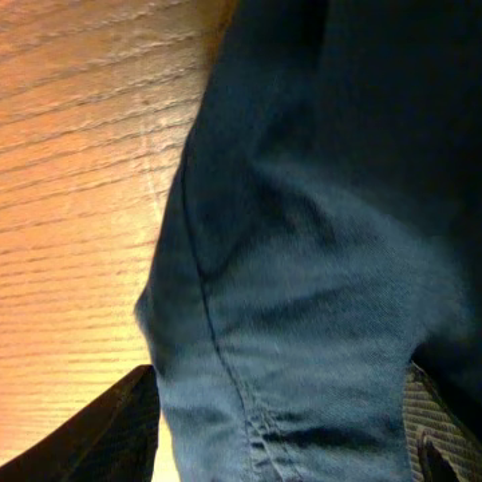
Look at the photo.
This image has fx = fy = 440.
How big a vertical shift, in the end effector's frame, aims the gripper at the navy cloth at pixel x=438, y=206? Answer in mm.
up 46mm
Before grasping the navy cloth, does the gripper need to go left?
no
